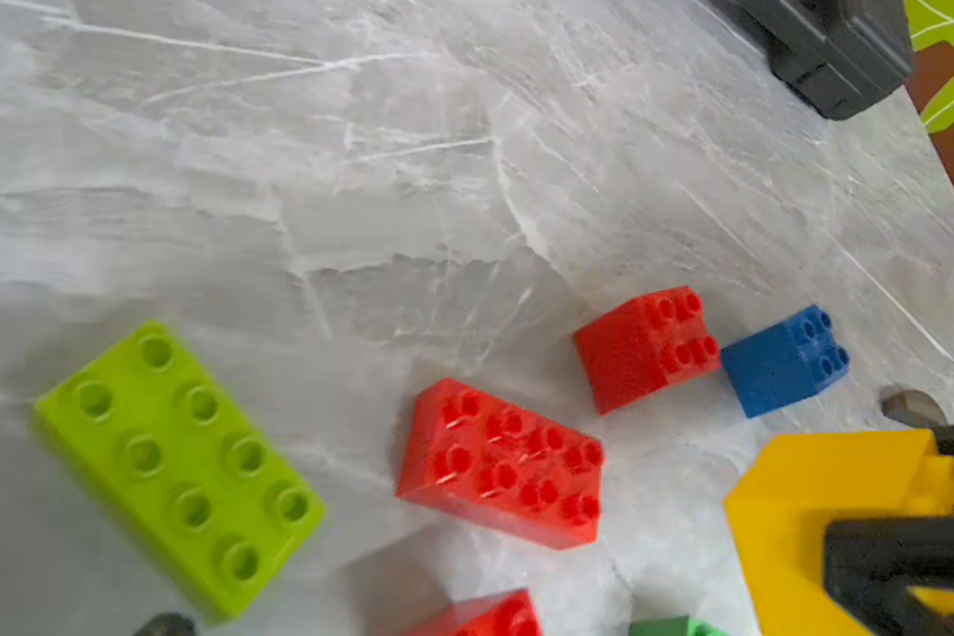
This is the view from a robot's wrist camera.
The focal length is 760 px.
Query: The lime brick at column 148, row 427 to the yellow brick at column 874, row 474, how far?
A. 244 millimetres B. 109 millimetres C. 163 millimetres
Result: C
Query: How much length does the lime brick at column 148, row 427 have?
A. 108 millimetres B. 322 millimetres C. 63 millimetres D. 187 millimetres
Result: C
